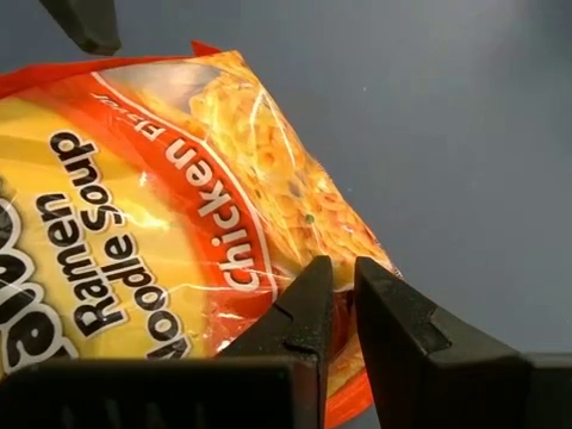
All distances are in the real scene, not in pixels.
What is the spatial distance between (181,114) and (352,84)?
94 mm

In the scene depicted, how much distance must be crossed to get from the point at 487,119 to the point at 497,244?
6.1cm

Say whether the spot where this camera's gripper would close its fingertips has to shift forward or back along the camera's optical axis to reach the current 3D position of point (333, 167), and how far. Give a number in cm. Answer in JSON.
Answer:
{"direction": "forward", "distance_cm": 5.0}

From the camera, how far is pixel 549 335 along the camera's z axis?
133mm

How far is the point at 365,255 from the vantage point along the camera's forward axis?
11.3 centimetres

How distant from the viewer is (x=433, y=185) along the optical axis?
0.156 meters

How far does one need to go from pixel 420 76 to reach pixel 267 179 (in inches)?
4.38

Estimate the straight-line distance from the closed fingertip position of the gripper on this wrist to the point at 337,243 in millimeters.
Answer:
10

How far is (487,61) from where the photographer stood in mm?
186

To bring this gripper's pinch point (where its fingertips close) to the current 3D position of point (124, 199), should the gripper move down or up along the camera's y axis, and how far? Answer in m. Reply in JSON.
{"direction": "up", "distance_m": 0.021}

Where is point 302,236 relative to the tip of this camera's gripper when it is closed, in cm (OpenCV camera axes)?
(-1.3, -1.1, 0.1)

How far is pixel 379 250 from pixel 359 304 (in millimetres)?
28

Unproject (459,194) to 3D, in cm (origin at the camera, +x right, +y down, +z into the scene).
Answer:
(7.1, -0.8, 15.5)

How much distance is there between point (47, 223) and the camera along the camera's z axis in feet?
0.302

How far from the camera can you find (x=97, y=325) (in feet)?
0.279

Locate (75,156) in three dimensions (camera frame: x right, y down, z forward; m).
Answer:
(-0.053, -0.015, 0.101)

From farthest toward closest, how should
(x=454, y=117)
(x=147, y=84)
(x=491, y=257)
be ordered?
(x=454, y=117) → (x=491, y=257) → (x=147, y=84)

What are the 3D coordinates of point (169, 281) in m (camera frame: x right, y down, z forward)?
(-0.027, 0.016, 0.093)

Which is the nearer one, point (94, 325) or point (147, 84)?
point (94, 325)

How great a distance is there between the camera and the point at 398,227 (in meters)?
0.148

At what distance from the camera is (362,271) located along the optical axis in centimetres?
9.4

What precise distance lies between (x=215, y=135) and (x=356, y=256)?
0.174 feet

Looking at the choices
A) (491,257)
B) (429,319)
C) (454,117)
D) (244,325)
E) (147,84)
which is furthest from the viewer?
(454,117)

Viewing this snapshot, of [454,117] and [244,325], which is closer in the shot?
[244,325]

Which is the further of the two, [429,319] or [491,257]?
[491,257]

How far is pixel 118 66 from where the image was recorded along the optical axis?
116 millimetres

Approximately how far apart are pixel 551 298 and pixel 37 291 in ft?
0.529
